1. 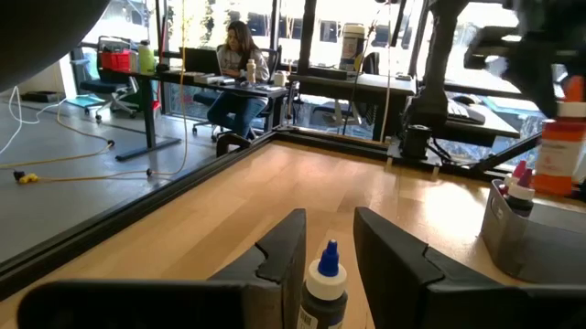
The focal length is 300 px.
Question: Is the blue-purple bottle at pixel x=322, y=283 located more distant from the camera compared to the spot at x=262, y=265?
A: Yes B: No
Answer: A

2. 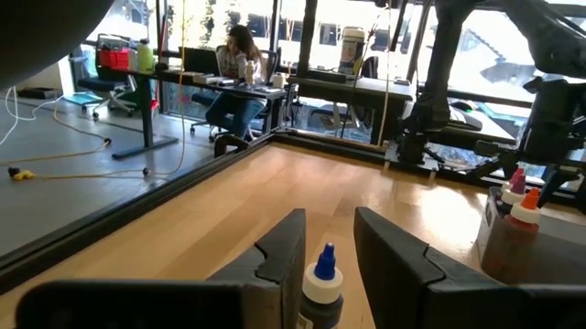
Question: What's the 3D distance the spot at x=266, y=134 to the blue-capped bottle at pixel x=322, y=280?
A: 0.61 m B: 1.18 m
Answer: A

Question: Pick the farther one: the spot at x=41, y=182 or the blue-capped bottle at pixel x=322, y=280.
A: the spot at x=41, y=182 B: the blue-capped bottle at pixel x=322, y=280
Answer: A

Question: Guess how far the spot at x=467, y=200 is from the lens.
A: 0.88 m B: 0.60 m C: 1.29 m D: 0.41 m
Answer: B

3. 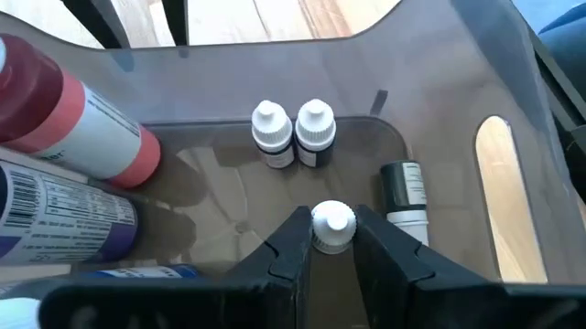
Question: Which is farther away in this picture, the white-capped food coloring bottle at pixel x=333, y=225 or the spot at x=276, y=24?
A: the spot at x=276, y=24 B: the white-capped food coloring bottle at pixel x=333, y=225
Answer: A

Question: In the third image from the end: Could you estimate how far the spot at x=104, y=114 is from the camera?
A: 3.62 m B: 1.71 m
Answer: A

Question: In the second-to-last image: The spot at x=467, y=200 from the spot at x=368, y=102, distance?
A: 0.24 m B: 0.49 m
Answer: B

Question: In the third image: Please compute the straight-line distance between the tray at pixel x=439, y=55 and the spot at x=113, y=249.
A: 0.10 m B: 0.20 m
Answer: B

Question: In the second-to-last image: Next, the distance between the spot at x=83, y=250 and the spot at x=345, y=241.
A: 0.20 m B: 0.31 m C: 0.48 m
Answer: B

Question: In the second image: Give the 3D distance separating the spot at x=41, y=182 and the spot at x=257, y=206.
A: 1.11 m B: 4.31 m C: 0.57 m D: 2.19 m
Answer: D

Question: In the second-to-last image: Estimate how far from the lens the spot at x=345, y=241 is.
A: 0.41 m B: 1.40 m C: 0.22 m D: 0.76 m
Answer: A

